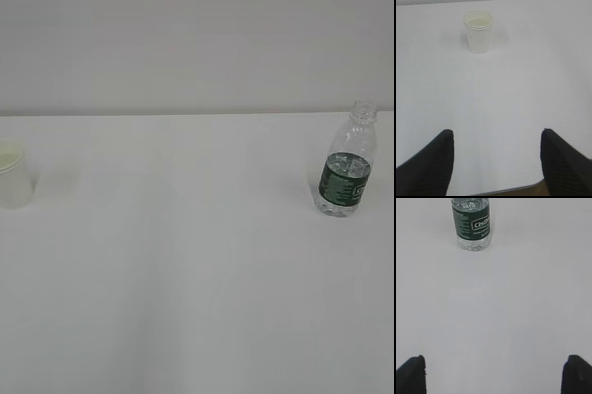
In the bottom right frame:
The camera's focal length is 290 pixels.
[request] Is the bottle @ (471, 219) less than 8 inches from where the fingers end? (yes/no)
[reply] no
